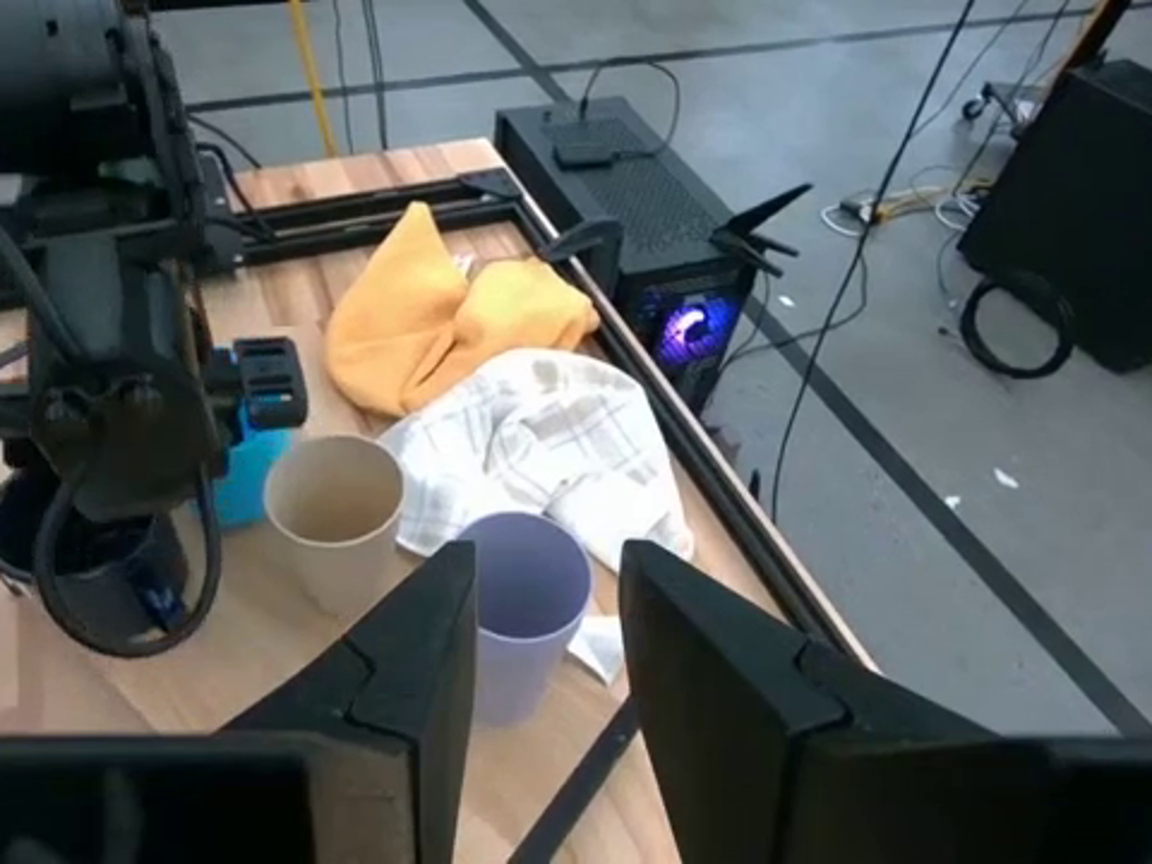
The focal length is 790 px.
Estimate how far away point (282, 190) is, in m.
0.921
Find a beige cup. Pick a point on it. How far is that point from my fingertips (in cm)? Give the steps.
Where the fingertips would meet: pixel (561, 572), depth ~ 10.9 cm
Beige cup: pixel (330, 507), depth ~ 49.9 cm
Forward = object depth - fingertip depth = 49.9 - 10.9 = 39.0 cm
Right of the fingertips ~ -11.0 cm
Down from the fingertips ~ 2.5 cm
Distance = sqrt(forward**2 + right**2 + down**2) = sqrt(39.0**2 + (-11.0)**2 + 2.5**2) = 40.6 cm
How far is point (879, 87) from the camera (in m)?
3.234
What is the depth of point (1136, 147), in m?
1.850
